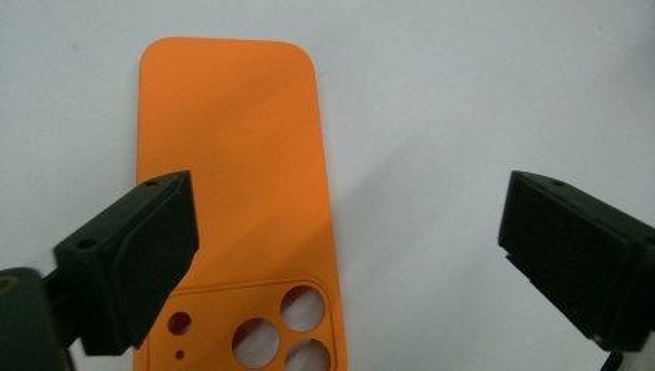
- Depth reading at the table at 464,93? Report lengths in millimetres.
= 190
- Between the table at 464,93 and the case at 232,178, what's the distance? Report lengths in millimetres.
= 137
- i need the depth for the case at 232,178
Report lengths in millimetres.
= 137
